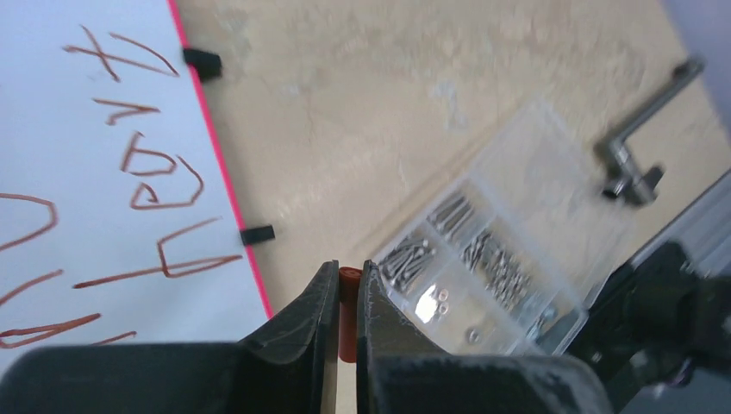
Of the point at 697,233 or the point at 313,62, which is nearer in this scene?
the point at 313,62

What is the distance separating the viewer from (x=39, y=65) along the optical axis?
0.23 m

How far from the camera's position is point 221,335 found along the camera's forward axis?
27.2 cm

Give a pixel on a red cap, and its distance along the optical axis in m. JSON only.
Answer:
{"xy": [346, 316], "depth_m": 0.125}

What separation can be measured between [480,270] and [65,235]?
1.106 feet

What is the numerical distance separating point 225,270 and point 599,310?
39.4 centimetres

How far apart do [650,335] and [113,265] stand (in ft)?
1.61

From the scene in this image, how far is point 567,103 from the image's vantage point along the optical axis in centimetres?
43.0

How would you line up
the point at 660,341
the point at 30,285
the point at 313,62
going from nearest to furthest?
the point at 30,285
the point at 313,62
the point at 660,341

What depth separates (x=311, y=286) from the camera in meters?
0.12

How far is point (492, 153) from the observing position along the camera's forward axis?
398mm

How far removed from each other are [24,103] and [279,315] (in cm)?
23.9

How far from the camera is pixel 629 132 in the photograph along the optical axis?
0.42 meters

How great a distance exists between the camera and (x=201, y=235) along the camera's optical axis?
0.28 meters

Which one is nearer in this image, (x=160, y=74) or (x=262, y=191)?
(x=160, y=74)

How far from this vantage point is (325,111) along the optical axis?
1.160 ft

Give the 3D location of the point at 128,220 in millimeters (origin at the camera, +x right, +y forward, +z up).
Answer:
(-161, 244, -7)

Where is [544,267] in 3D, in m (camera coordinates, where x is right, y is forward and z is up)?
(0.190, 0.404, -0.063)
